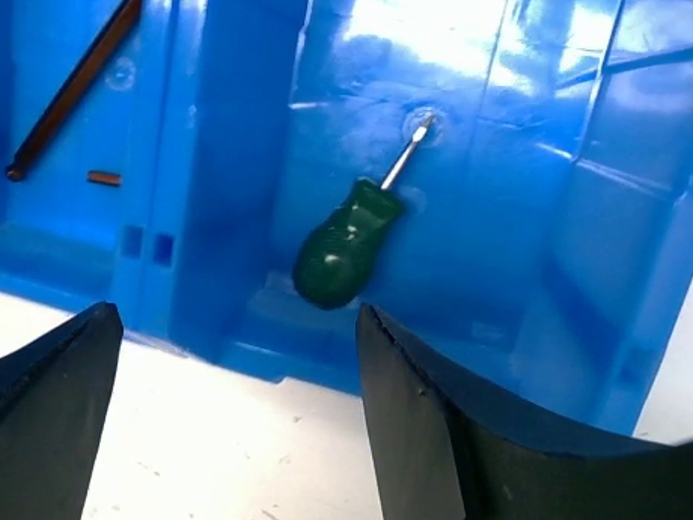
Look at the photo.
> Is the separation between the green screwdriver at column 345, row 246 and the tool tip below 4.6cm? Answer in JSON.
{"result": false}
